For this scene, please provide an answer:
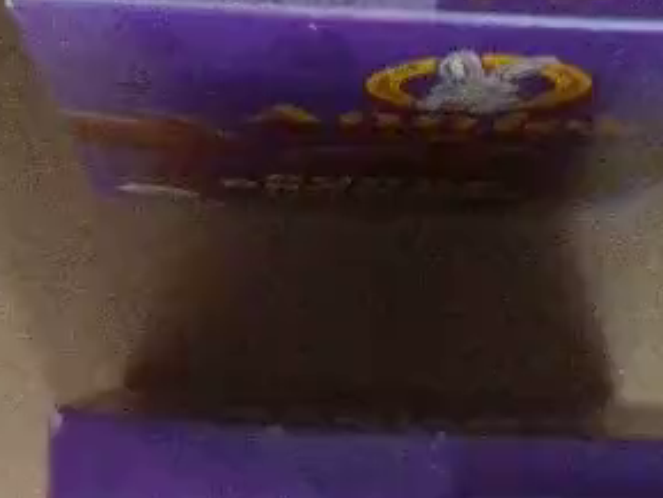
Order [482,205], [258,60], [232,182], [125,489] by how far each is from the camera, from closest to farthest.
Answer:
[125,489], [258,60], [232,182], [482,205]

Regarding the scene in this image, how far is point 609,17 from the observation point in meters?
0.184

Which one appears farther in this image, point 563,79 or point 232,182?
point 232,182

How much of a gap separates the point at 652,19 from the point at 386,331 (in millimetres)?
206

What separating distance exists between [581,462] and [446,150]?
4.11 inches

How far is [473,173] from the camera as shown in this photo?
0.301 metres

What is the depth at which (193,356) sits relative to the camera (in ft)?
1.232

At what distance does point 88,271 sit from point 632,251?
151 mm

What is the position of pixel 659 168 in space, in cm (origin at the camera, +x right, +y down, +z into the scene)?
(6.7, -1.6, 28.8)

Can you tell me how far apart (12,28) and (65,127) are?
3.1 centimetres

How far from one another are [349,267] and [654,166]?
0.375 ft

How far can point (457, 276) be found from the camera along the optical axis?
38.6cm

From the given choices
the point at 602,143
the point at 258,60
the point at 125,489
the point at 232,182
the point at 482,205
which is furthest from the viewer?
the point at 482,205

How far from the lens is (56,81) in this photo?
0.222 meters

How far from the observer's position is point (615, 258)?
0.391 m

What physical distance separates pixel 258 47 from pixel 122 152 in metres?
0.096

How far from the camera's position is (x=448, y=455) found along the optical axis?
0.579ft

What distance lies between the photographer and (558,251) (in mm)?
390

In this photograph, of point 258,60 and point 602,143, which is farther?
point 602,143

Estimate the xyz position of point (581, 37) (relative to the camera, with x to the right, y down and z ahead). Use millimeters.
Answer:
(34, -28, 189)

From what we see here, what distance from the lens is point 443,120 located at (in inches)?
9.53

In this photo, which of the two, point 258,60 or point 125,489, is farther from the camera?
point 258,60

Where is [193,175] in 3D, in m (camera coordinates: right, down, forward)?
(-0.032, -0.017, 0.318)
